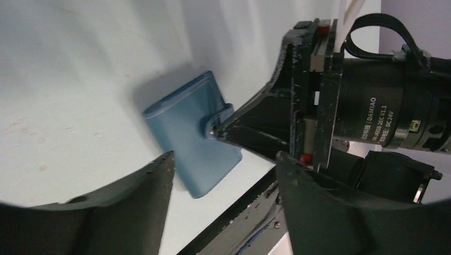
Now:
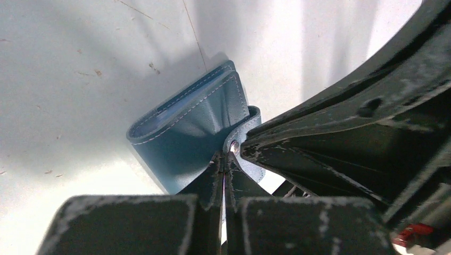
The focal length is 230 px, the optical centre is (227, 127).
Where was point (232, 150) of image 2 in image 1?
[211, 132]
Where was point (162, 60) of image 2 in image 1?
[164, 70]
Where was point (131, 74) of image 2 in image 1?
[145, 77]
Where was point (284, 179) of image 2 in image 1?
[267, 170]
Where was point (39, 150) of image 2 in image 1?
[92, 119]
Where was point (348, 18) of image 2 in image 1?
hidden
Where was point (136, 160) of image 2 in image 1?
[147, 134]
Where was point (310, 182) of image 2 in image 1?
[262, 143]
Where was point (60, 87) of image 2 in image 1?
[106, 82]
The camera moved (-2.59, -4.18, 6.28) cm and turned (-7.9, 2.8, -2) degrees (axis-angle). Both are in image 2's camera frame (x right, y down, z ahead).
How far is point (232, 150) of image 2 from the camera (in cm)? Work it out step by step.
In image 1: (211, 132)
Lens distortion: small
Without the rotation = (211, 132) rotated by (7.9, -2.8, 2) degrees = (200, 99)
Disparity in y = 99 - 150 = -51 px
Pixels from centre = 99 - 127 = -28 px
Depth = (focal length * move down - pixels from centre * move ahead) / disparity = (230 * (-4.18) - (-28) * 6.28) / (-51) = (-961.4 - (-175.84)) / (-51) = -785.56 / (-51) = 15.4 cm
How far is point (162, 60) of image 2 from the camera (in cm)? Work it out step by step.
In image 1: (164, 70)
Lens distortion: small
Without the rotation = (164, 70) rotated by (7.9, -2.8, 2) degrees = (151, 31)
Disparity in y = 31 - 60 = -29 px
Pixels from centre = 31 - 127 = -96 px
Depth = (focal length * move down - pixels from centre * move ahead) / disparity = (230 * (-4.18) - (-96) * 6.28) / (-29) = (-961.4 - (-602.88)) / (-29) = -358.52 / (-29) = 12.4 cm
